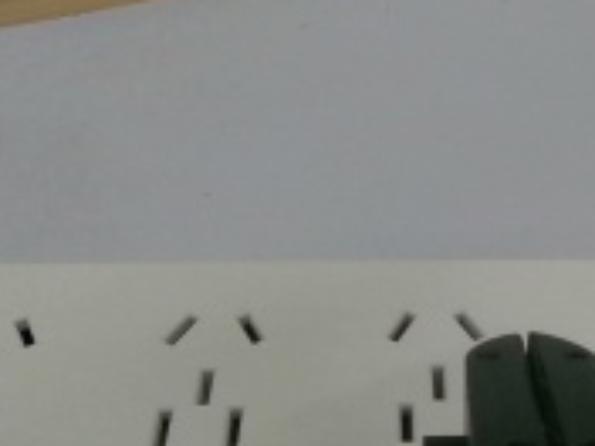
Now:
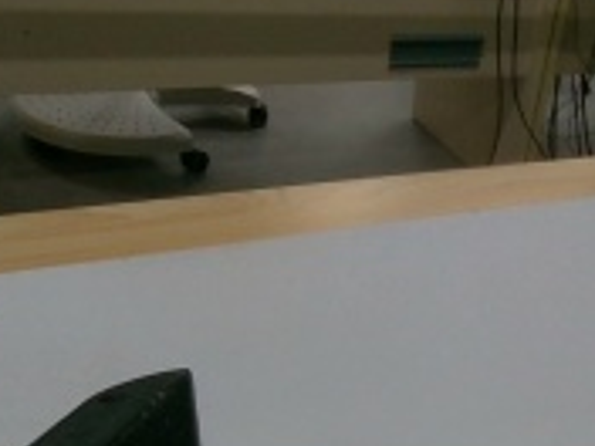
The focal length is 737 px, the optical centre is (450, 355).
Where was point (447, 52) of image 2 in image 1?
out of view
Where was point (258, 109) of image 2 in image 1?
out of view
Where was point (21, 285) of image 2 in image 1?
out of view
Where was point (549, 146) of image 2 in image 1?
out of view
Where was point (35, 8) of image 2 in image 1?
out of view
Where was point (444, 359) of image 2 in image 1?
[524, 114]
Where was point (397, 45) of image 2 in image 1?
out of view
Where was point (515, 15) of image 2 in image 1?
out of view
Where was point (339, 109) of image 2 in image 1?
out of view
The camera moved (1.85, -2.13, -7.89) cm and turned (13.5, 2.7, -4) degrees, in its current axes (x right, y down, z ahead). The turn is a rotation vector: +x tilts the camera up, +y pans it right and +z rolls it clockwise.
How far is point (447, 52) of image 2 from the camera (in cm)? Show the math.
Same point in image 1: out of view, so can't triangulate
Estimated depth ≈ 152.9 cm
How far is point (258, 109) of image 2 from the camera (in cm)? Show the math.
Same point in image 1: out of view, so can't triangulate
Estimated depth ≈ 198.2 cm
